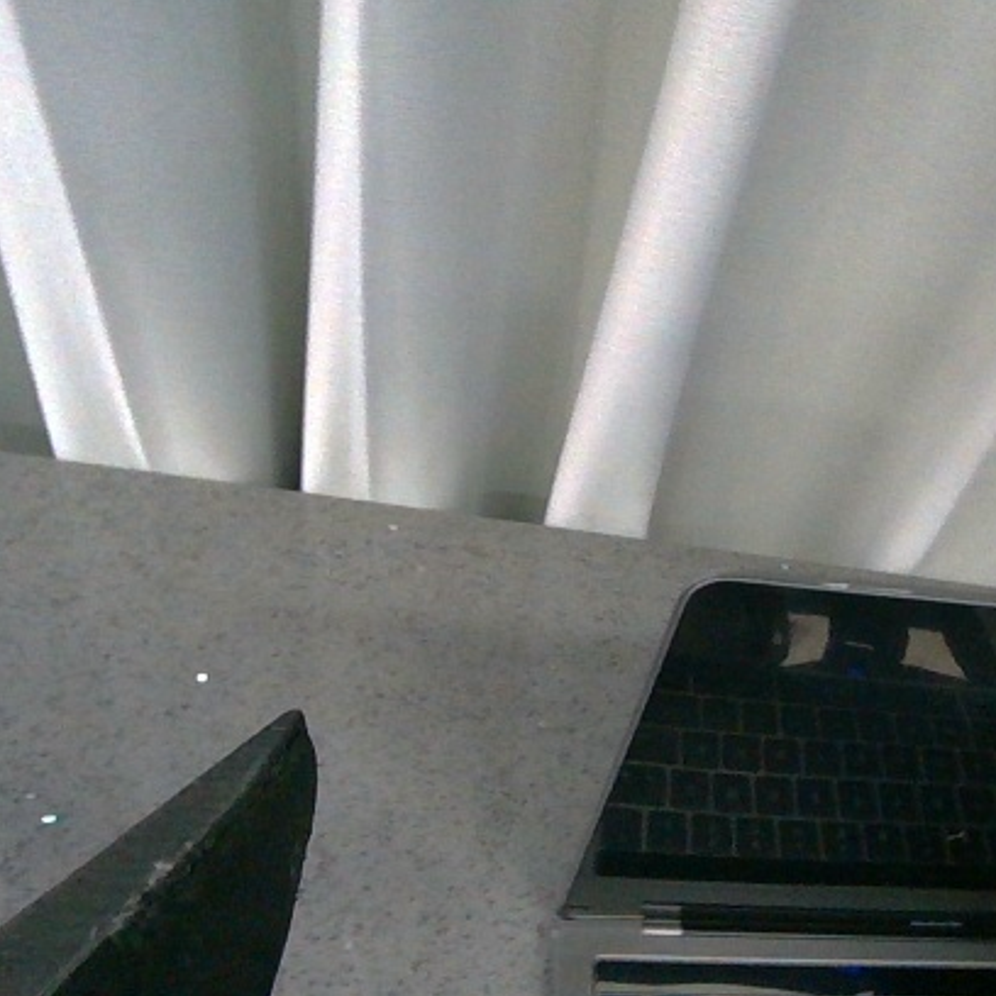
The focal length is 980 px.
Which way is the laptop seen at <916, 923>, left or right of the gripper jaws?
My answer: right.
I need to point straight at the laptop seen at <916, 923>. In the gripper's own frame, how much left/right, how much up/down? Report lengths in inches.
Go 4.3 inches to the right and 10.1 inches down.
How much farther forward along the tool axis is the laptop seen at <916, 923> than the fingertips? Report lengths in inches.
It's 7.2 inches.
